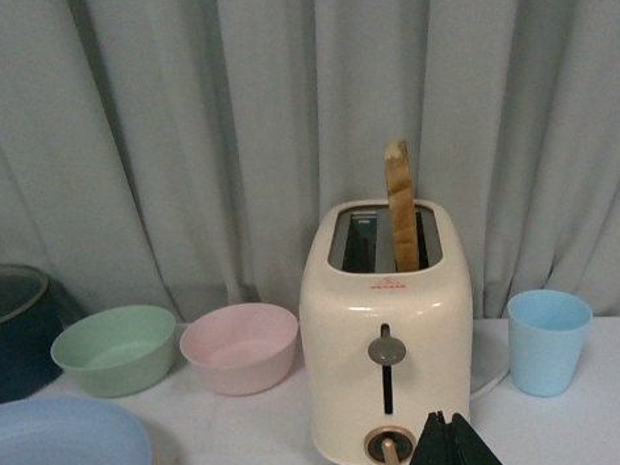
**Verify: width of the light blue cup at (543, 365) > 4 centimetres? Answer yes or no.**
Yes.

